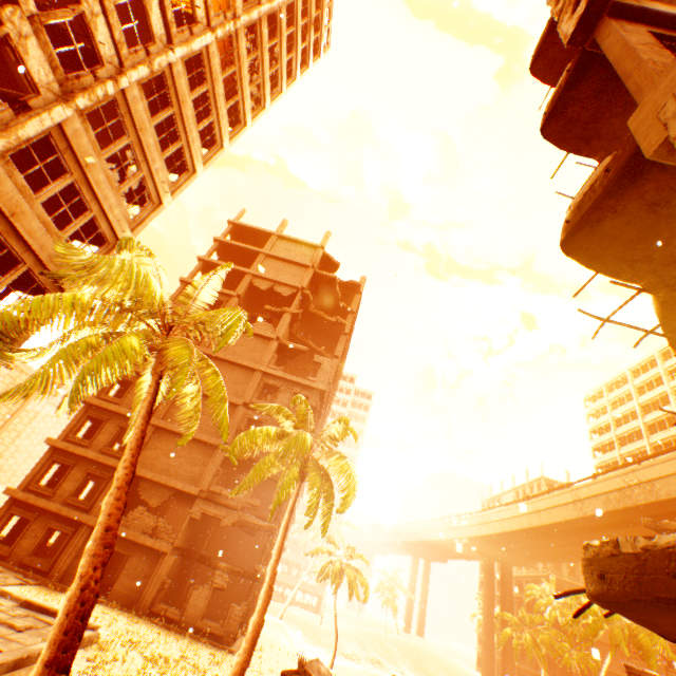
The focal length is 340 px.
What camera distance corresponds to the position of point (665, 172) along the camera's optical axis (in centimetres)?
281

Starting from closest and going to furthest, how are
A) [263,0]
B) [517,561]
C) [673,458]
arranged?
[263,0] → [673,458] → [517,561]

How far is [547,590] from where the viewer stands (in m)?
48.1

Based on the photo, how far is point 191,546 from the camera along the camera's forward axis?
73.0 ft

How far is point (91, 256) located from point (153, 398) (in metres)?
4.65

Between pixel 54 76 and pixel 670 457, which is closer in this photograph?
pixel 54 76

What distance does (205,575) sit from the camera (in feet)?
87.3

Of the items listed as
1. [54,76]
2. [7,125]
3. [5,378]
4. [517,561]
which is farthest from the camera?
[5,378]

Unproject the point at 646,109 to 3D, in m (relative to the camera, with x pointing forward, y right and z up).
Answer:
(2.70, 2.47, 1.83)

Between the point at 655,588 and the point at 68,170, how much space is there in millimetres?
15658

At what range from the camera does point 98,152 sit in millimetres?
11898

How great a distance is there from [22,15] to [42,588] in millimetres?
23204

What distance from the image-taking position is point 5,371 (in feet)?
186

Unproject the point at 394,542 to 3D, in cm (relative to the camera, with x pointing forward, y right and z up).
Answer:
(7525, 1258, -4550)

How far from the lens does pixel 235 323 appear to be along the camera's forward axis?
805 cm

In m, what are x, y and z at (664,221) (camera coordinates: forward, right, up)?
(3.08, 2.98, 1.06)

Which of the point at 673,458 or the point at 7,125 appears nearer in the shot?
the point at 7,125

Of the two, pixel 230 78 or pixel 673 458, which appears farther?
pixel 673 458

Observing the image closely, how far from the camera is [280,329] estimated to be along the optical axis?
28.6 m

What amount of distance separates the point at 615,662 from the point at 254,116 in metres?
80.3

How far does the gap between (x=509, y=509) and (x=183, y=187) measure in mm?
50923

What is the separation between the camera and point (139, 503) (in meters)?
24.2

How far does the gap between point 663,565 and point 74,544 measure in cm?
2548
